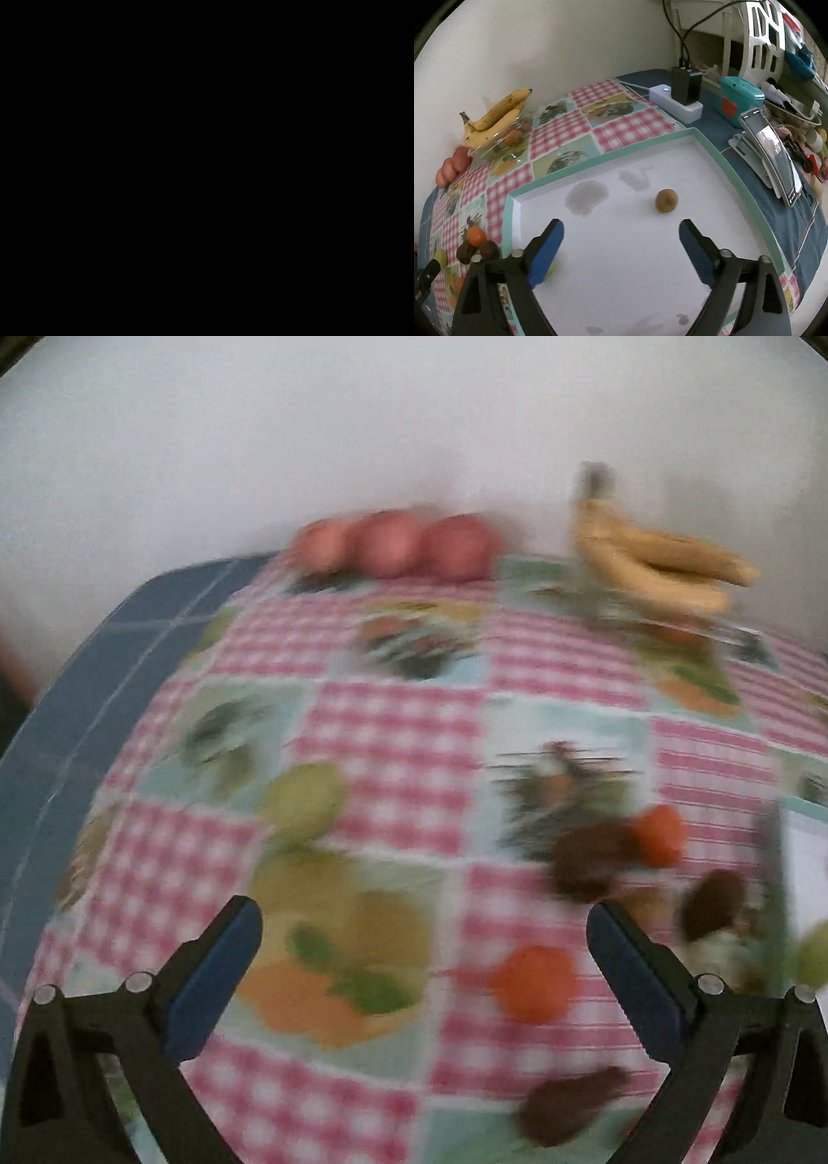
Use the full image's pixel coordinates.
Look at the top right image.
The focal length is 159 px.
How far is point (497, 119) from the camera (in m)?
0.275
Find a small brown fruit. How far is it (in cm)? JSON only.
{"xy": [667, 200], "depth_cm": 15.8}
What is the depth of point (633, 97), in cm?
33.0
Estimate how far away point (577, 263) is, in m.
0.153
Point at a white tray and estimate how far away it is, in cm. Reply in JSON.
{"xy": [733, 198], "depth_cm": 16.2}
